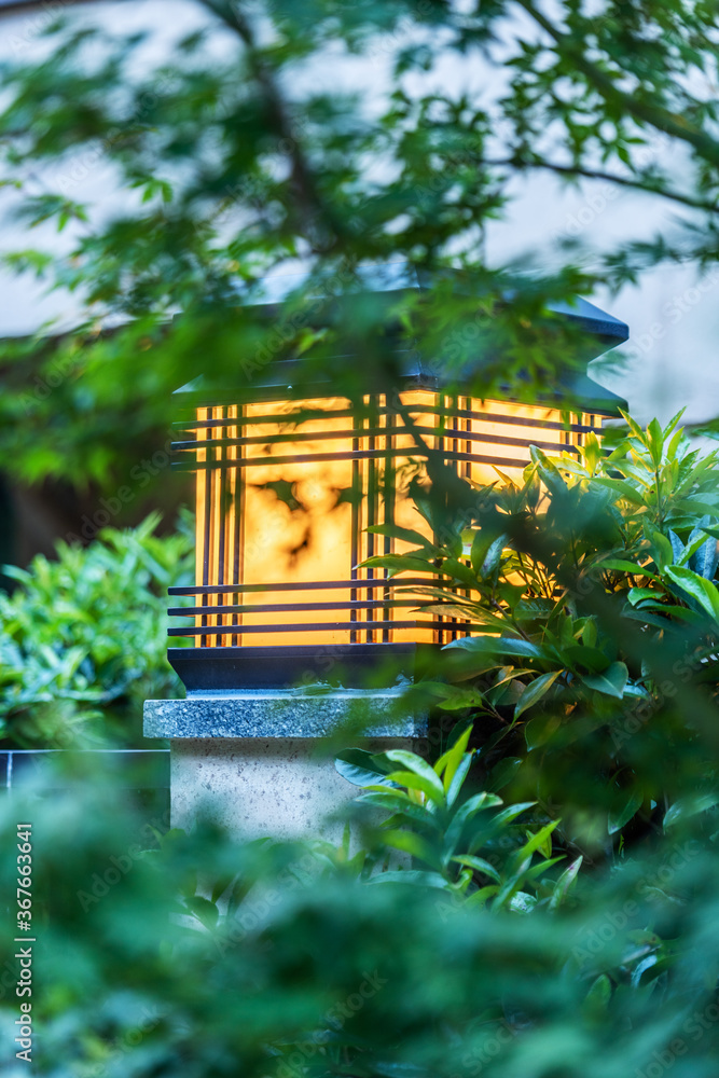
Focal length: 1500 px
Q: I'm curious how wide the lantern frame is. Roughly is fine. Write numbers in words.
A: Thirty-nine centimetres
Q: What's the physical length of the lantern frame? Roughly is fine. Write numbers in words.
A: Sixty-two centimetres
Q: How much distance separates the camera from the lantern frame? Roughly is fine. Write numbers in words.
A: One hundred seventy-three centimetres
